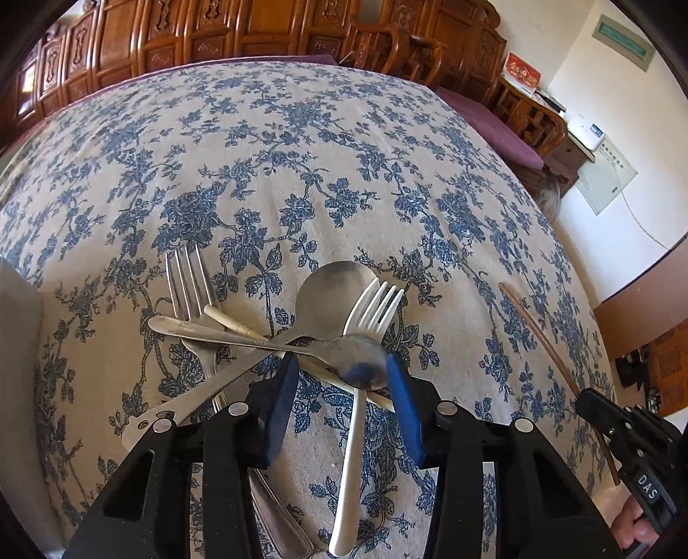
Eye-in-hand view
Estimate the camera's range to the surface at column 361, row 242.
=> 180 mm
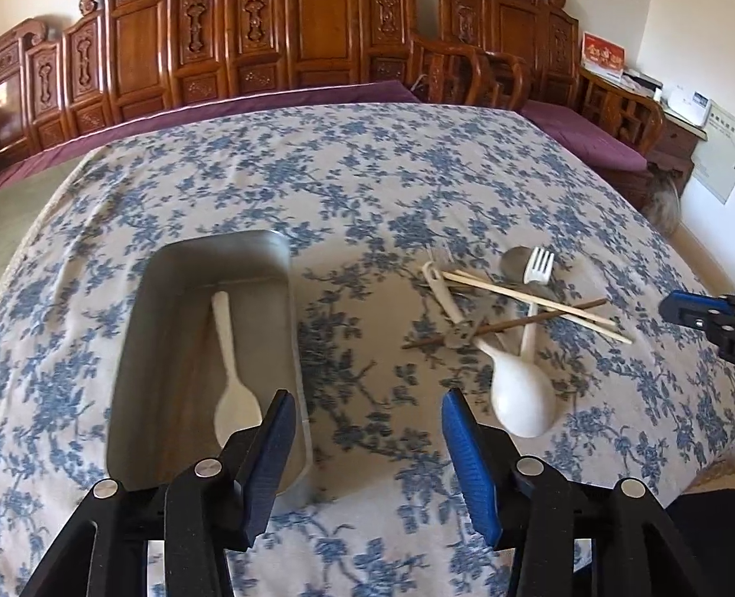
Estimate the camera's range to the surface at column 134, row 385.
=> 203 mm
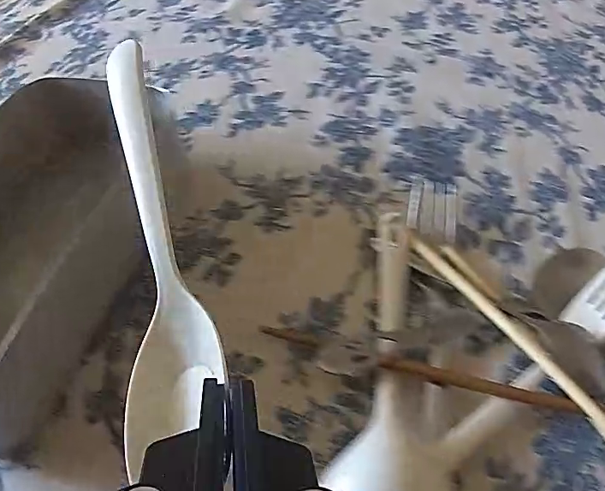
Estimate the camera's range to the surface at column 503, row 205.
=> 290 mm
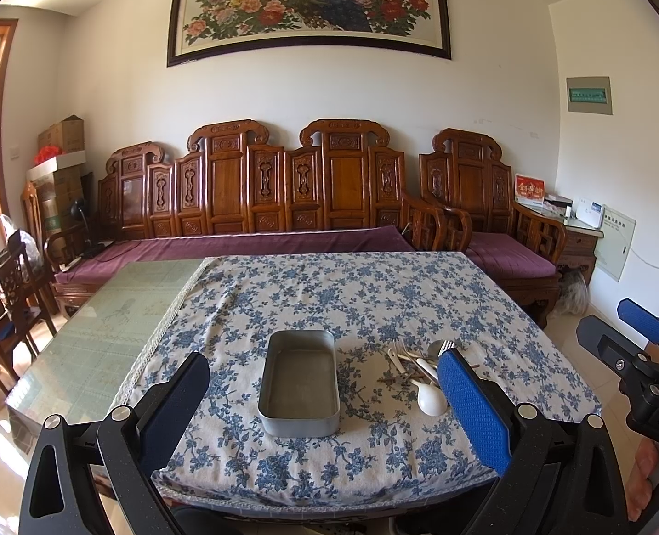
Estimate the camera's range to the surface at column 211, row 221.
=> 1592 mm
